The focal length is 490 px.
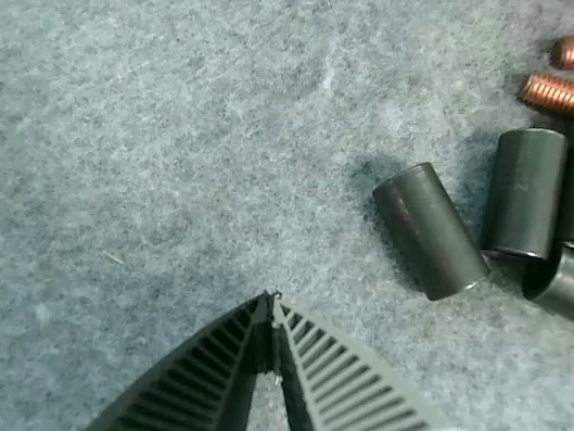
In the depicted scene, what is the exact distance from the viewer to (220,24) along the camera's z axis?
15.0 centimetres

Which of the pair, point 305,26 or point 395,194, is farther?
point 305,26

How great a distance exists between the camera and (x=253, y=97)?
0.146m

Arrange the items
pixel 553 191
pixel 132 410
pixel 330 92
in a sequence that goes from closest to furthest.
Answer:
pixel 132 410 → pixel 553 191 → pixel 330 92

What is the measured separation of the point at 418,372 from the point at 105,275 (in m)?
0.092

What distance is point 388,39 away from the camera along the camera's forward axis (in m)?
0.147

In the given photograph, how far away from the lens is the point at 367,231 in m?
0.140

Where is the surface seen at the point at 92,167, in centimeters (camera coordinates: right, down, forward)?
(-5.7, -1.4, 14.6)

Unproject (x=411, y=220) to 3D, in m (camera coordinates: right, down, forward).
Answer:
(0.032, 0.001, 0.126)

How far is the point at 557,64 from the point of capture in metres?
0.143

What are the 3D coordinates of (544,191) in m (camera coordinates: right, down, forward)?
(0.066, -0.006, 0.124)

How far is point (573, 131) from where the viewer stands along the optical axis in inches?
5.26

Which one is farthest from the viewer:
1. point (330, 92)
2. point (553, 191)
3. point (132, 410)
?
point (330, 92)

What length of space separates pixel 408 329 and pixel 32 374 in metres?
0.106

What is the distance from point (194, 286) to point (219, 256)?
0.43 inches

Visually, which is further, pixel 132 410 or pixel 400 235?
pixel 400 235

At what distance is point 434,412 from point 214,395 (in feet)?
0.131

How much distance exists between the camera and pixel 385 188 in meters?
0.128

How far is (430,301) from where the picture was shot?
0.447 feet

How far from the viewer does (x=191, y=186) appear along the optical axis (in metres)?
0.144

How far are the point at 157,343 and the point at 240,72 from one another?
0.270 ft

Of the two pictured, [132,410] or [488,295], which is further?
[488,295]
